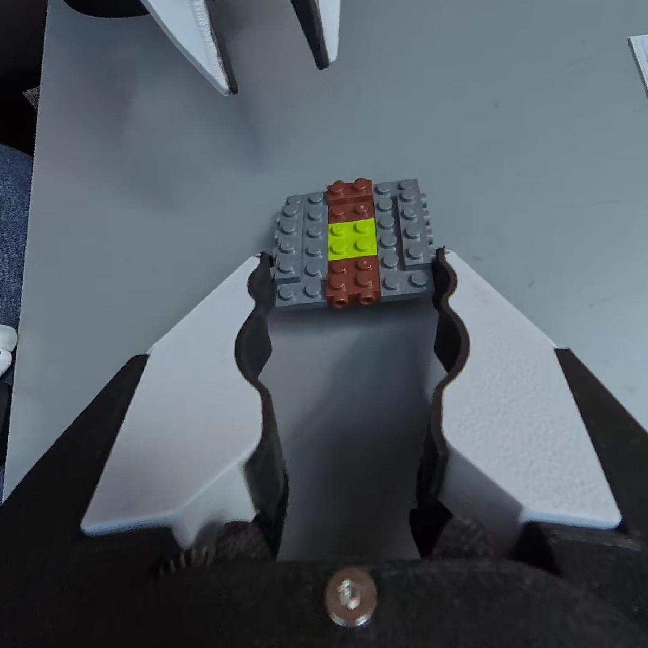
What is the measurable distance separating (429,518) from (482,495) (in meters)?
0.073

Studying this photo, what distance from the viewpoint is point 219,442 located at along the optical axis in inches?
3.00

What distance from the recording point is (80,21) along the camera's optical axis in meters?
0.220

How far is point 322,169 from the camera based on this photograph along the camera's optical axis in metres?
0.171

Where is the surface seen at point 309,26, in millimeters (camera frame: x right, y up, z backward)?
(-3, 88, -122)

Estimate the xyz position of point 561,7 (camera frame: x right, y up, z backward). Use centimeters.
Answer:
(10.0, 13.3, -16.5)

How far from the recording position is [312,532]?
5.54 inches

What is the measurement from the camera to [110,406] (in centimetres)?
8.4

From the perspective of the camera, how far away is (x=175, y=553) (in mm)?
67

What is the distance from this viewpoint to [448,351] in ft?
0.344

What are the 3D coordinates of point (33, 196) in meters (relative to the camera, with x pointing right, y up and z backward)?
(-0.124, 0.057, -0.197)

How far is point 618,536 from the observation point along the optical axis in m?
0.059

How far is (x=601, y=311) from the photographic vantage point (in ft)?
0.446
